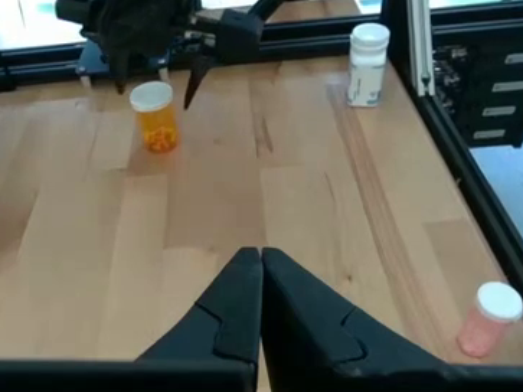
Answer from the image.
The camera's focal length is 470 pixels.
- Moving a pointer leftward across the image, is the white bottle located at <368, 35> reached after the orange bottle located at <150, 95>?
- no
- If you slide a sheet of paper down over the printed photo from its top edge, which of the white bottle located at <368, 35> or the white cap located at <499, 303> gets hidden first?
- the white bottle
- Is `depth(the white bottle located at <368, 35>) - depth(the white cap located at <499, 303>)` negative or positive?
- positive
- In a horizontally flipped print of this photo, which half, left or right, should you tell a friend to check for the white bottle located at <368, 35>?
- left
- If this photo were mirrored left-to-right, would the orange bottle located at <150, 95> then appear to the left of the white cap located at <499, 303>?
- no
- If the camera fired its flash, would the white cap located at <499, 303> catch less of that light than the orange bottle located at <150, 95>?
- no
